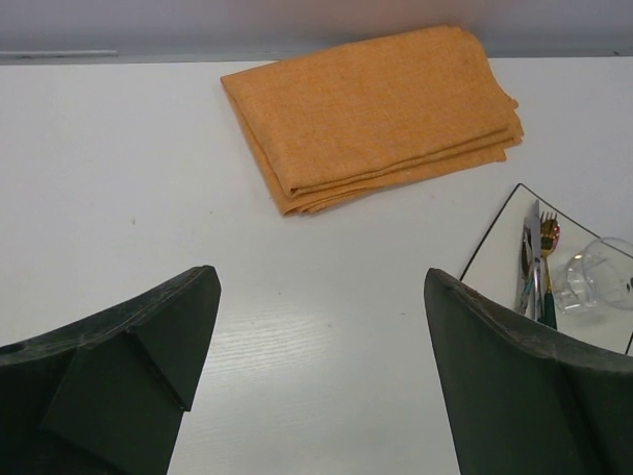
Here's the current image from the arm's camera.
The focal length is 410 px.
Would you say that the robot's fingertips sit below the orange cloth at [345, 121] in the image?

Yes.

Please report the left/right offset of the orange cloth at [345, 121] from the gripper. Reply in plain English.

About 1.7 cm right, I think.

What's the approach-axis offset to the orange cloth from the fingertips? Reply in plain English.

Still 38.2 cm.

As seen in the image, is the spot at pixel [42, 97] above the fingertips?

Yes.

